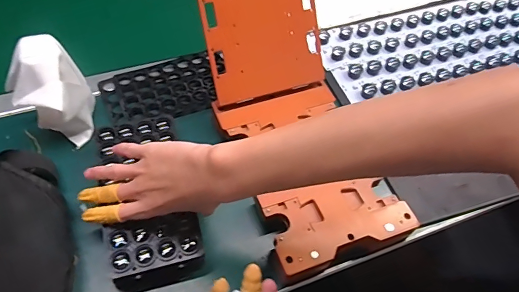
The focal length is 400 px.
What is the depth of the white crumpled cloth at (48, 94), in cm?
50.3
